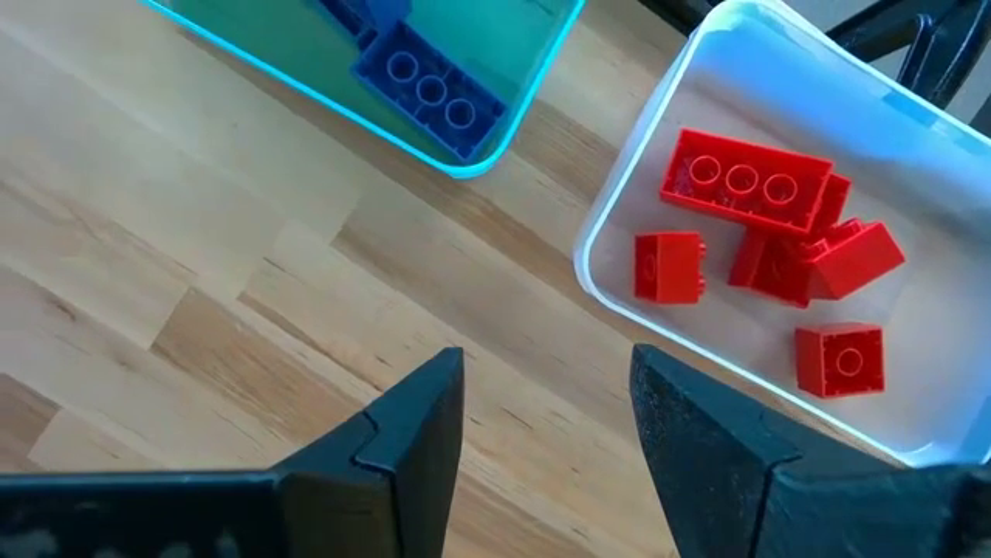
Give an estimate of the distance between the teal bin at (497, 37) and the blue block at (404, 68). 5.2 cm
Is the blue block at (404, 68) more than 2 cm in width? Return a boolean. true
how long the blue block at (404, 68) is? 6.4 cm
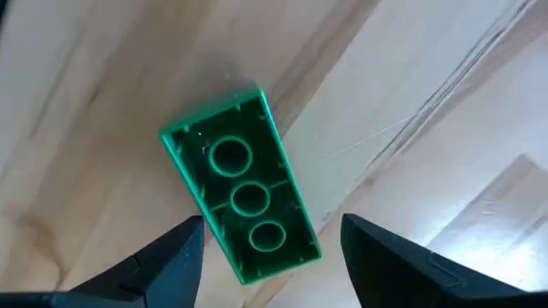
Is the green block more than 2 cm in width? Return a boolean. true
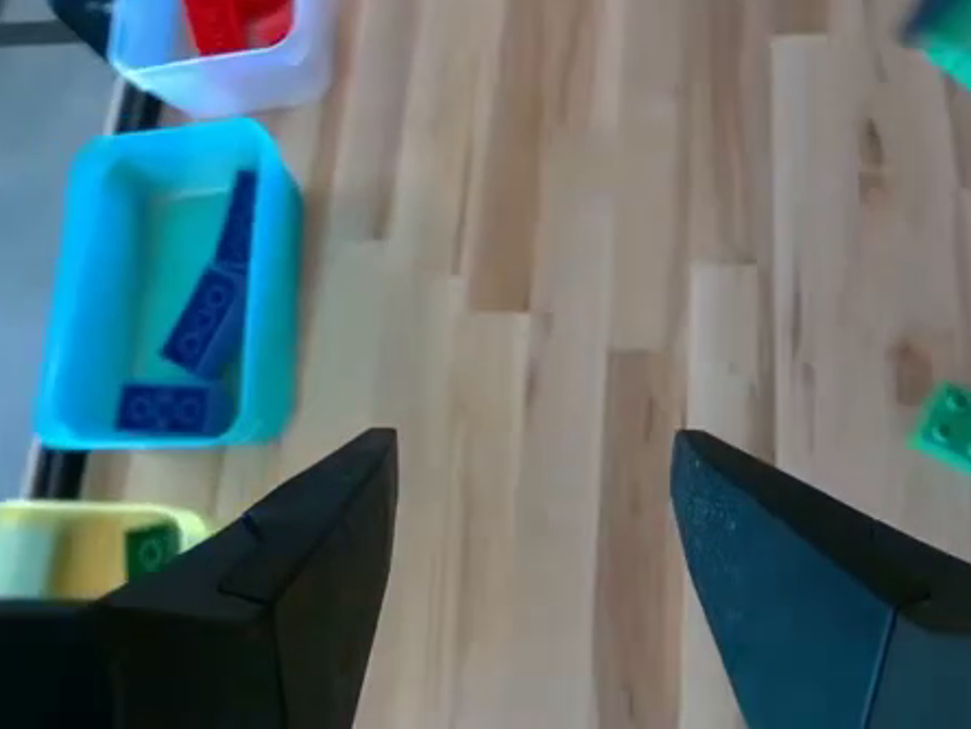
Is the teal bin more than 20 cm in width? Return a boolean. false
